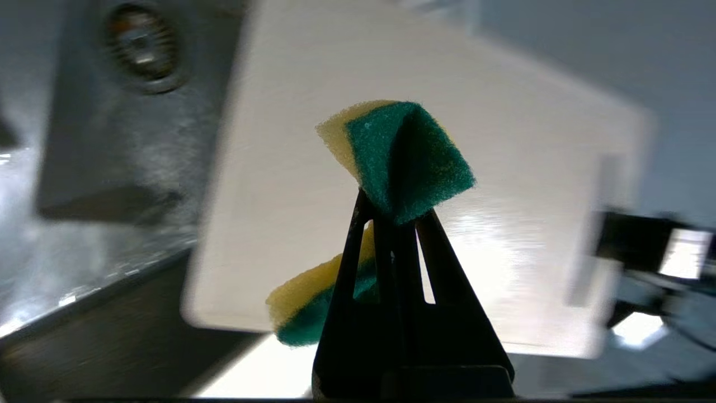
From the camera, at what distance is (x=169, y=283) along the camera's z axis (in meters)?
0.432

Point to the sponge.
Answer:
[403,157]

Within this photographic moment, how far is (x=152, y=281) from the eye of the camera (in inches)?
16.87

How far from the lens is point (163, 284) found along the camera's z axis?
43.1cm
